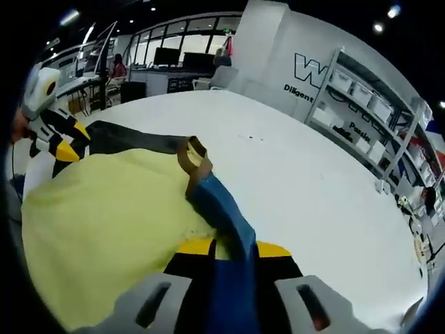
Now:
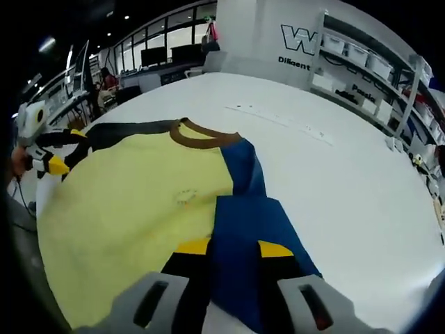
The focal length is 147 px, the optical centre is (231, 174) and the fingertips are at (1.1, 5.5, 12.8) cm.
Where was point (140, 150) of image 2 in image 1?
[141, 167]
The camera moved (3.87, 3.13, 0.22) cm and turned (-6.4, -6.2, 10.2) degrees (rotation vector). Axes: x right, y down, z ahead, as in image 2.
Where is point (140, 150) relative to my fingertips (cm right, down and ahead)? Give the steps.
In image 1: (141, 167)
Lens distortion: too large to triangulate
Depth ≈ 21.9 cm
Right of the camera ≈ -15.9 cm
Down from the camera ≈ -4.1 cm
From the fingertips = (right, down, depth) - fingertips = (-15.9, -4.1, 21.9) - (1.1, 5.5, 12.8) = (-17.0, -9.6, 9.1) cm
Between the fingers? no
